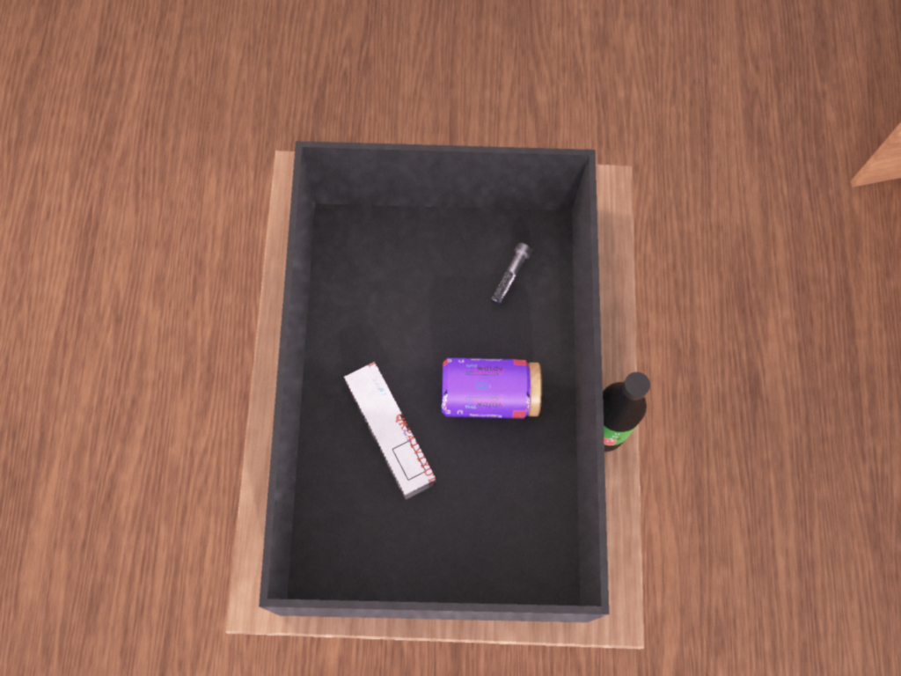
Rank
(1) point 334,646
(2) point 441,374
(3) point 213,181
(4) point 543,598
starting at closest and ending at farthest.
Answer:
(4) point 543,598, (2) point 441,374, (1) point 334,646, (3) point 213,181

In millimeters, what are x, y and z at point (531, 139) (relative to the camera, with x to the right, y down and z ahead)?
(185, -455, 2306)

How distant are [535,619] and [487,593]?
0.082 metres

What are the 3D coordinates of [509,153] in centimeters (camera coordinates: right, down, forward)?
(7.9, -24.6, 134.0)

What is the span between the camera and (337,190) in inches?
57.14

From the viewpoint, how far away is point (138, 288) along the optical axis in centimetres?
216.7

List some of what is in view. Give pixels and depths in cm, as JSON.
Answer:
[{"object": "bolt", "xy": [511, 272], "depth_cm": 144.3}, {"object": "box", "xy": [390, 430], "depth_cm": 134.5}]

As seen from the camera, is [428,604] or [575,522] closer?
[428,604]

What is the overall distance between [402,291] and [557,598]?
1.568ft

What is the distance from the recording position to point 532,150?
1.340m

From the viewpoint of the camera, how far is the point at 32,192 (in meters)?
2.235

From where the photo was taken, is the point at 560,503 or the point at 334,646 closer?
the point at 560,503

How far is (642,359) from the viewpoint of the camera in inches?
84.27

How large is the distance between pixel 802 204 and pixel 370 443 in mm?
1343

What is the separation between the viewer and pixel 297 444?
1.372 m

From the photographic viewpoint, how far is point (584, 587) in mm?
1280

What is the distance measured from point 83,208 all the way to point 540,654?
4.478 ft

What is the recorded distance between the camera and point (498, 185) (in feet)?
4.678
